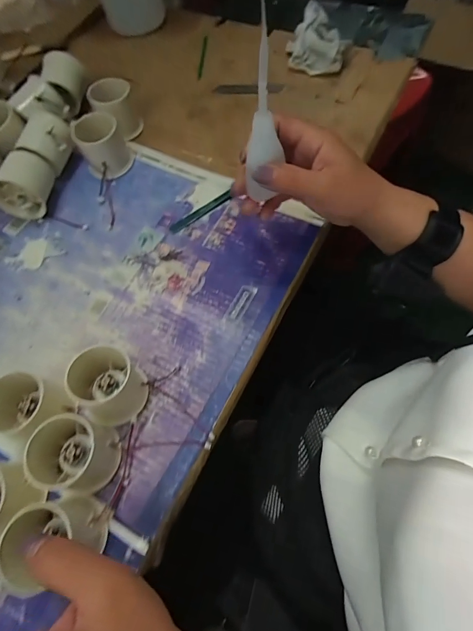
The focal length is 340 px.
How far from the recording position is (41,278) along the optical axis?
1.220ft

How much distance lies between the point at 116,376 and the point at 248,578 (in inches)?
8.97

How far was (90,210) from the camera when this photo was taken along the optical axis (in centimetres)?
40.5

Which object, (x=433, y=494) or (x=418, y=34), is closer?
(x=433, y=494)

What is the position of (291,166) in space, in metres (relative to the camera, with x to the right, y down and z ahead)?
(0.042, -0.114, 0.265)

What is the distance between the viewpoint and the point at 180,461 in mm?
292

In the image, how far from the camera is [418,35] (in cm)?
51.8

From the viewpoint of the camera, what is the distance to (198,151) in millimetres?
435

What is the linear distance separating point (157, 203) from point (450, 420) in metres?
0.356

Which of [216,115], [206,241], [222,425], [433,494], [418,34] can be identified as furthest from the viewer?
[418,34]

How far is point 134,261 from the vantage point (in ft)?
1.234

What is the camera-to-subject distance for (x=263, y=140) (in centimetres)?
25.3

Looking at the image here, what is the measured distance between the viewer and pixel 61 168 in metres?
0.410

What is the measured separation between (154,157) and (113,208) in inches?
3.59

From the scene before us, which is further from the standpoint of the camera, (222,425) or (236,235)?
(236,235)

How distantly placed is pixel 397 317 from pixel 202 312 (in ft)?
0.762

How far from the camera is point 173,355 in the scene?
0.328 metres

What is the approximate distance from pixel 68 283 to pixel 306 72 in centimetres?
43.1

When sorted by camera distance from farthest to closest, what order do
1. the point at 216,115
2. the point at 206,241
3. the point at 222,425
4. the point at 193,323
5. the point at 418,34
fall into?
the point at 418,34 → the point at 216,115 → the point at 206,241 → the point at 193,323 → the point at 222,425

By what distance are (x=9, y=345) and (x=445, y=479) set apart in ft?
1.255

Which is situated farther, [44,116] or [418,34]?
[418,34]

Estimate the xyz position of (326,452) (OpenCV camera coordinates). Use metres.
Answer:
(0.081, 0.123, 0.311)

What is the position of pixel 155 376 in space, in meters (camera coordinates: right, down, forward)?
(-0.076, 0.057, 0.322)
